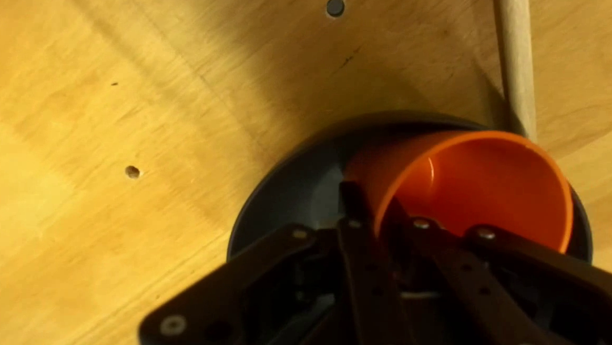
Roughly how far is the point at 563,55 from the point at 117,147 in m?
0.25

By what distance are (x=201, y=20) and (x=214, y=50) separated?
1.6 cm

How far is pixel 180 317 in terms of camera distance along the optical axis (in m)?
0.09

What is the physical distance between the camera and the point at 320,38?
0.20 metres

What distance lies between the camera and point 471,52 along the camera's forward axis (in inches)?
7.83

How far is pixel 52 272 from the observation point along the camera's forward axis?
0.963 ft

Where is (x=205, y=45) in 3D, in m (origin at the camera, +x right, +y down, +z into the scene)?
(-0.054, -0.068, 0.205)

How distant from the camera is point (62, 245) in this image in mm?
280

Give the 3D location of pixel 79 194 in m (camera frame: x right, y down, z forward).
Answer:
(-0.153, 0.015, 0.257)

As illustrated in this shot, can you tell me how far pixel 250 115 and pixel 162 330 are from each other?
156 millimetres

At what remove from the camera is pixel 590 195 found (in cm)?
23.4

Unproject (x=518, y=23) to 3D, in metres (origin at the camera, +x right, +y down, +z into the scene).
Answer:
(0.097, -0.068, 0.179)

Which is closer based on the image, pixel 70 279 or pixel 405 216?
pixel 405 216

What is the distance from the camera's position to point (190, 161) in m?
0.24

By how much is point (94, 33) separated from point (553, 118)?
0.830 ft

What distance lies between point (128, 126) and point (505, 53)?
0.21 metres

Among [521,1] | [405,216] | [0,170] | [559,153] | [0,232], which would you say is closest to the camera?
[405,216]

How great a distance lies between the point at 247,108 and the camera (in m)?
0.22

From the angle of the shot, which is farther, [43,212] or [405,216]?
[43,212]

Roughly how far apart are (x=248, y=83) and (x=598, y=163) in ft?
0.67

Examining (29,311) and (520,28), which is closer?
(520,28)

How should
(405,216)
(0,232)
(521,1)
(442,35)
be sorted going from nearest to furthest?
1. (405,216)
2. (521,1)
3. (442,35)
4. (0,232)

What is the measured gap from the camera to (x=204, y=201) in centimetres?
25.3
